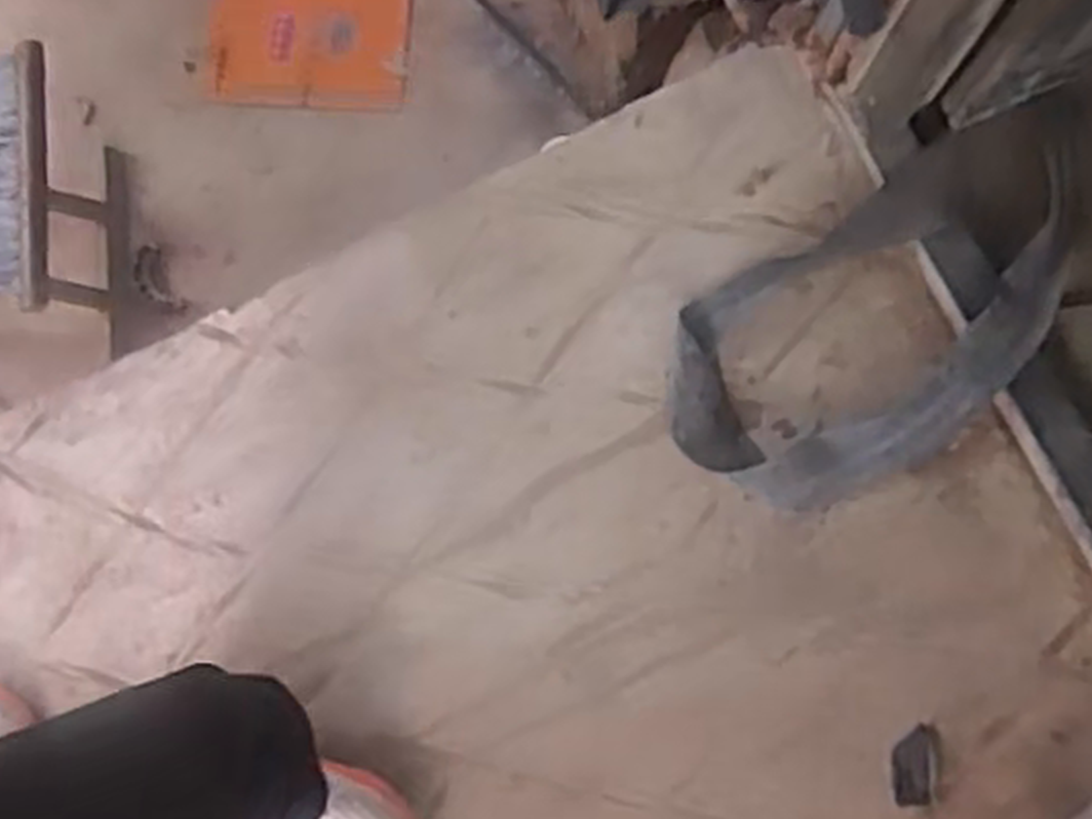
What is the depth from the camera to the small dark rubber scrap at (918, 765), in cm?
109.7
